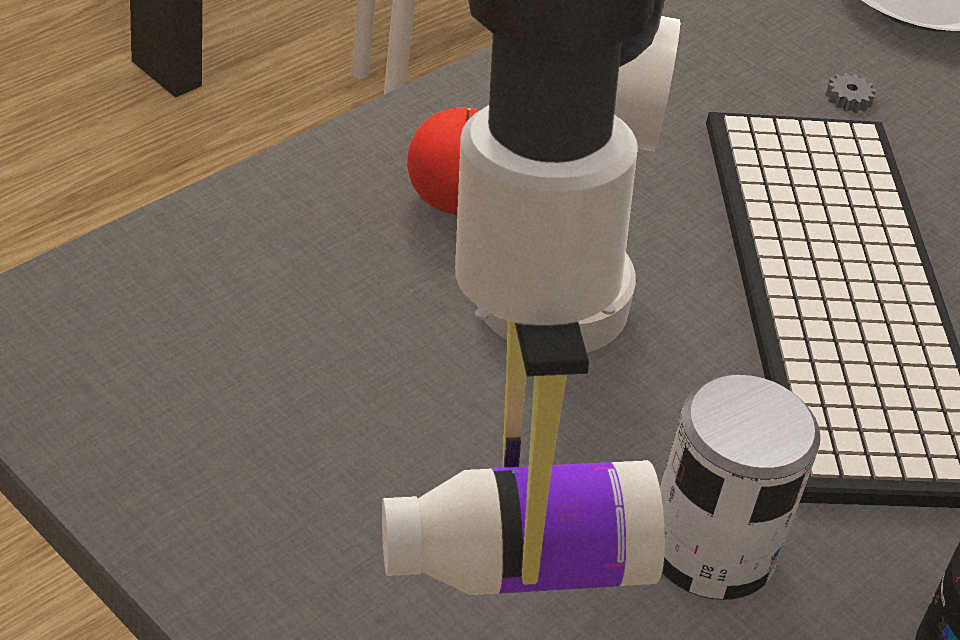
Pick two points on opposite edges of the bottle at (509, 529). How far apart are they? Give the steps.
True span ≈ 10.7 cm
Edge pixels: (382, 537), (663, 521)
Span in the image = √((663 − 382)² + (537 − 521)²) = 281 px
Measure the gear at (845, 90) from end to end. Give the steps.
True span ≈ 3.5 cm
Edge pixels: (828, 85), (872, 100)
Span in the image = √((872 − 828)² + (100 − 85)²) = 46 px
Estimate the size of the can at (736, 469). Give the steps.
True span ≈ 12.6 cm
Edge pixels: (695, 594), (766, 379)
Span in the image = √((766 − 695)² + (594 − 379)²) = 226 px
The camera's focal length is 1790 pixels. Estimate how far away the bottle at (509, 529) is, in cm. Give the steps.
Depth = focal length × true span / span in the image = 1790 × 10.7 / 281 = 68.2 cm
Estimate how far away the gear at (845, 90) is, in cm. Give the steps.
Depth = focal length × true span / span in the image = 1790 × 3.5 / 46 = 136.2 cm
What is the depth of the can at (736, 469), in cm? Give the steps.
Depth = focal length × true span / span in the image = 1790 × 12.6 / 226 = 99.8 cm
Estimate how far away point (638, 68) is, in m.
0.985
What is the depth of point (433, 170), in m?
1.160
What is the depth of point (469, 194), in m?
0.588
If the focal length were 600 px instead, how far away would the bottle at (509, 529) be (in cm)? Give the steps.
Depth = focal length × true span / span in the image = 600 × 10.7 / 281 = 22.8 cm
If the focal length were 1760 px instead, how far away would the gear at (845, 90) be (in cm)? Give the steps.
Depth = focal length × true span / span in the image = 1760 × 3.5 / 46 = 133.9 cm
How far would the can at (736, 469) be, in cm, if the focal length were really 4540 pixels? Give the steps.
Depth = focal length × true span / span in the image = 4540 × 12.6 / 226 = 253.1 cm
